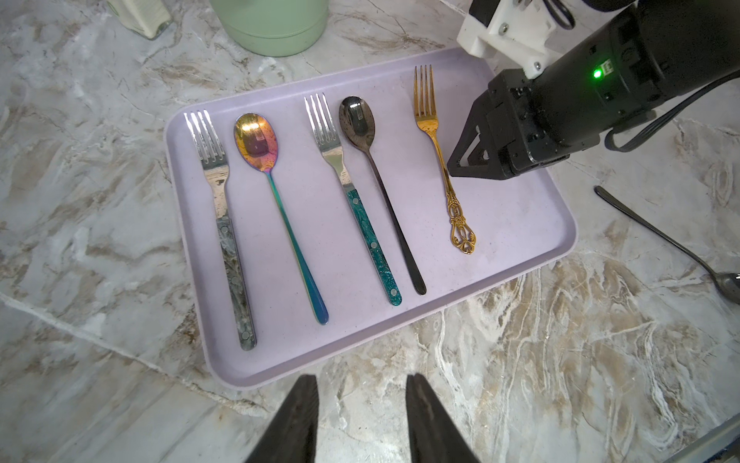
Is the rainbow spoon left or right of the gripper, and by how much? (in centimeters) Tell me briefly.
Answer: Something like 10.9 cm left.
In its own camera frame, must the tool tip rise or drop to point straight at the rainbow spoon? Answer in a sentence.
Answer: The gripper should go up.
Determine if the end effector, advanced 7.7 cm along its pointing direction, would still be short of the grey handle seen at (243, 314). True or false?
Answer: True
L/R offset to the lilac tray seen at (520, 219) from the tips? (in centimeters) Answer in a sentence.
Answer: That's 16.9 cm right.
The teal handle seen at (374, 246), left or right of the fingertips, and how much? (in centimeters) Tell me briefly.
Answer: For the teal handle seen at (374, 246): 0.7 cm right.
How far must you still advance to be level with the teal handle seen at (374, 246)? (in centimeters) Tell me briefly.
Answer: 15.7 cm or so.
How far past the fingertips, in the pointing direction, is the lilac tray? (in centimeters) Answer in a sentence.
Answer: I'd say 19.9 cm.
In which direction and by how much should the end effector translate sideways to align with the grey handle seen at (243, 314)? (in centimeters) Tell me briefly.
Answer: 10.6 cm left or so.
